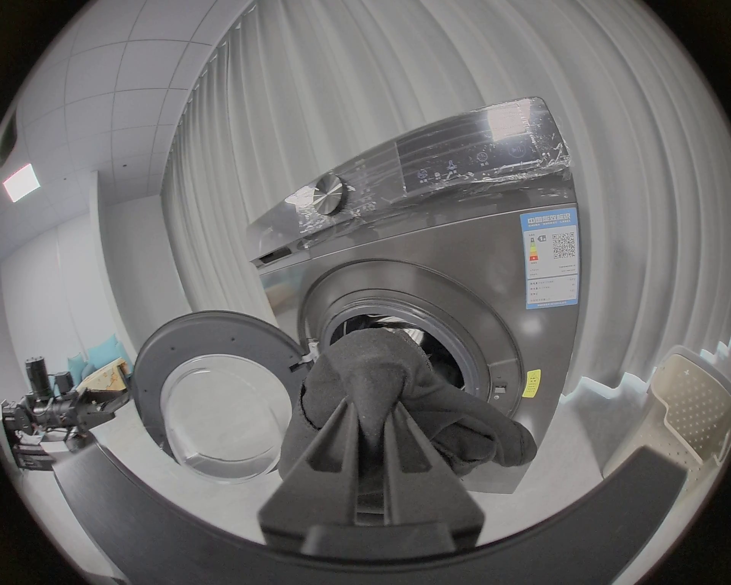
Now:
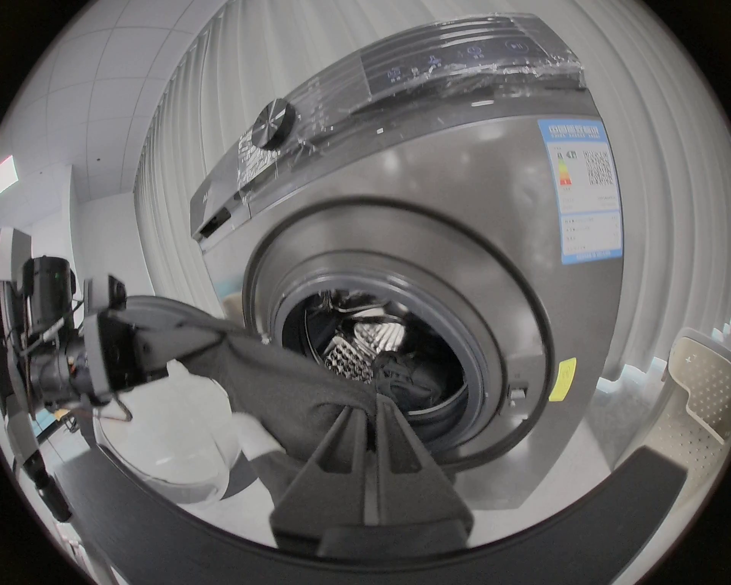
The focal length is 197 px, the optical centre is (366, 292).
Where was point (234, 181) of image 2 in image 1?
[296, 229]
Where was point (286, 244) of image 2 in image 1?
[337, 280]
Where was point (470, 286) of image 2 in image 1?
[465, 318]
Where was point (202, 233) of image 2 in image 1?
[261, 259]
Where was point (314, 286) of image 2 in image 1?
[359, 310]
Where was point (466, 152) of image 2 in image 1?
[466, 237]
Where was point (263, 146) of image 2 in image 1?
[325, 214]
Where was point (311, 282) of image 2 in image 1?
[357, 307]
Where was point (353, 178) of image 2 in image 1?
[391, 247]
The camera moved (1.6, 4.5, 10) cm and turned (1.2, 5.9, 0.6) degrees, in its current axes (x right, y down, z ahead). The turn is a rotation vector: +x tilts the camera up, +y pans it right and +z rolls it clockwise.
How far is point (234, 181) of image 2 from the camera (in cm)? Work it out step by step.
Same point in image 1: (296, 229)
Lens distortion: too large to triangulate
Estimated depth ~ 21.0 cm
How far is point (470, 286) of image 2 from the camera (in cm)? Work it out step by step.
Same point in image 1: (465, 318)
Lens distortion: too large to triangulate
Estimated depth ~ 16.1 cm
